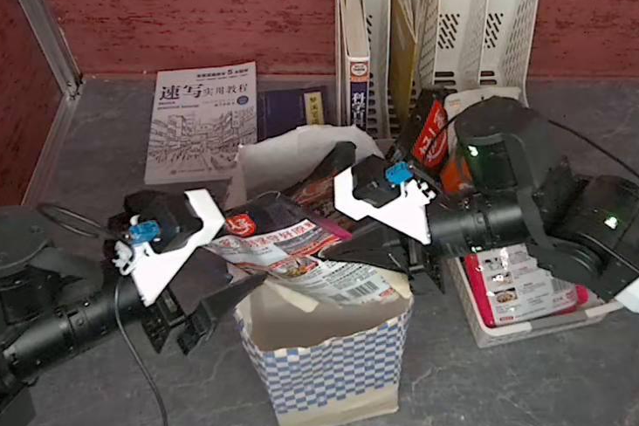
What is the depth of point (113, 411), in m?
0.842
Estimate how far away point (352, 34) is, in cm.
95.3
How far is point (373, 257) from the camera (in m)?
0.554
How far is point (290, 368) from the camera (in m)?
0.640
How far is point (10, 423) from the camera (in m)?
0.396
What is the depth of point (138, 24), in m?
1.178
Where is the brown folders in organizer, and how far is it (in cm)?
(412, 27), 98.6 cm
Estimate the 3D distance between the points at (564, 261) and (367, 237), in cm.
17.2
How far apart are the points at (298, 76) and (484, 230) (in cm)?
80.2
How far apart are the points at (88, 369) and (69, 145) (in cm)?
43.1
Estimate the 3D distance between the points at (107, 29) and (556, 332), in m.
0.930
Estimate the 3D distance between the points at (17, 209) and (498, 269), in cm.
65.0
